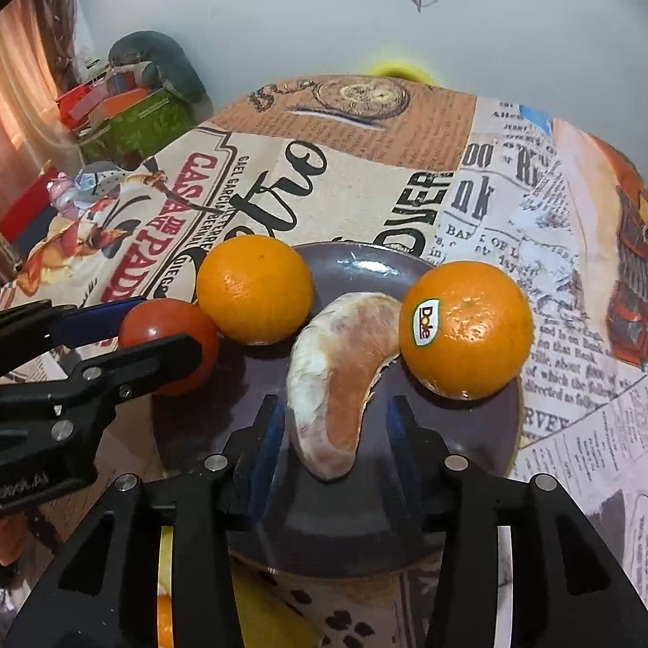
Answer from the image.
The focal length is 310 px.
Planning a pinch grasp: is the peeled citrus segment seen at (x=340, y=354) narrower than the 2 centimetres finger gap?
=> nope
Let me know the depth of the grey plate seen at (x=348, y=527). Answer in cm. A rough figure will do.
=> I'd estimate 12 centimetres.
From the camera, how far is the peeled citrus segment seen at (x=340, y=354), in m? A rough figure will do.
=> I'd estimate 0.14 metres.
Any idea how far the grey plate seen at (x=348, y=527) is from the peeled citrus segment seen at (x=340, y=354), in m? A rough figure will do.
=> The distance is about 0.08 metres.
